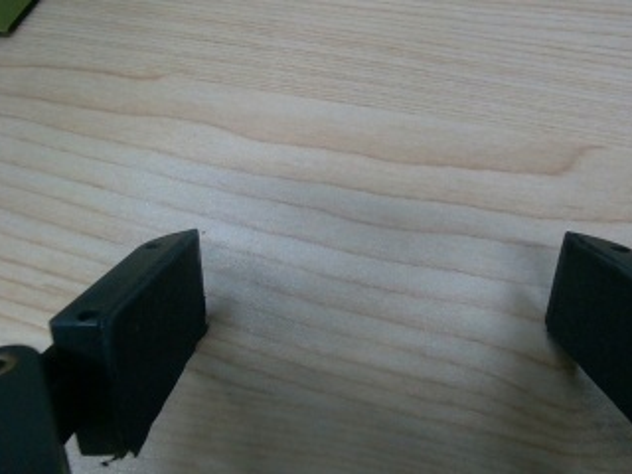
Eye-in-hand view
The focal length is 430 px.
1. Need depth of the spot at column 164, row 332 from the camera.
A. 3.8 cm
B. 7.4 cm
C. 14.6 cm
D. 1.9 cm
B.
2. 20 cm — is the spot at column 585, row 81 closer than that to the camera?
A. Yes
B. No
A.
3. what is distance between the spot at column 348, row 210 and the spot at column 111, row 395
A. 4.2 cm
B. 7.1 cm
B.
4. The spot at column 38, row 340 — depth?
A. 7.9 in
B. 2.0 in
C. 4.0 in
C.
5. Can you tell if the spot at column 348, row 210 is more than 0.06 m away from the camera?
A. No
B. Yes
B.
